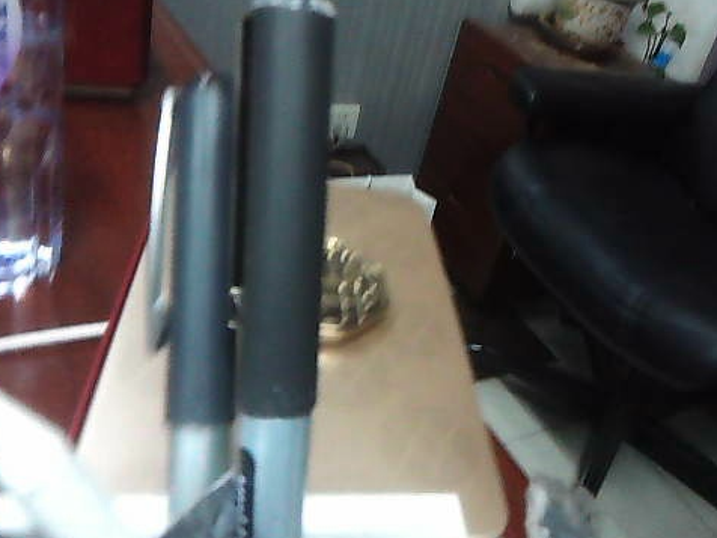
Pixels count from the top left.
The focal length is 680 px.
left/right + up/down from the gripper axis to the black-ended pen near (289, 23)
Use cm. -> Move 1.0 cm left and 6.1 cm up.
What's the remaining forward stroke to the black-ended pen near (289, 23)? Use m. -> Around 0.021 m to go.
